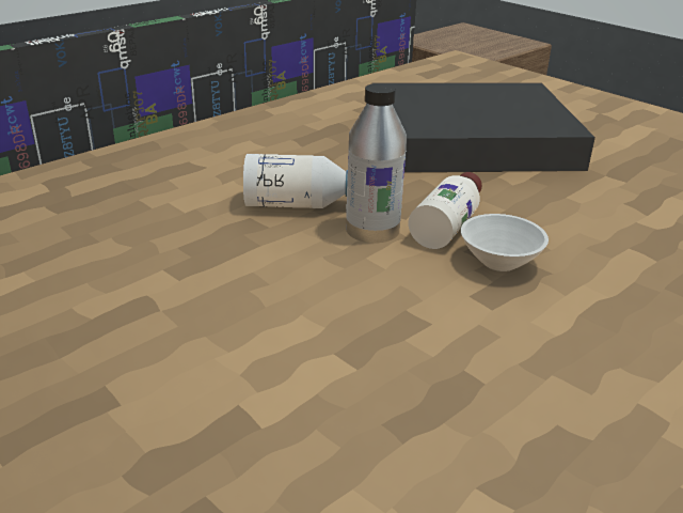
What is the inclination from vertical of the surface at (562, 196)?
90°.

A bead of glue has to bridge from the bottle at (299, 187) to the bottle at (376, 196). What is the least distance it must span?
1.2 centimetres.

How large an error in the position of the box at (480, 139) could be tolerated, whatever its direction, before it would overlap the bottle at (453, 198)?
7.8 centimetres.

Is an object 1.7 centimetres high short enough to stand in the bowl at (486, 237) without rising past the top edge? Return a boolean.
True

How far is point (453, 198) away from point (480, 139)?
17.9 centimetres.

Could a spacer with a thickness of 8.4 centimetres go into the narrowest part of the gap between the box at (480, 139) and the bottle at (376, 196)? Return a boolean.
True

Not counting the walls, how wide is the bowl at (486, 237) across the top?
7.8 centimetres.

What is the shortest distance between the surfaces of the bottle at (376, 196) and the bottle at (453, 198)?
1.3 centimetres.

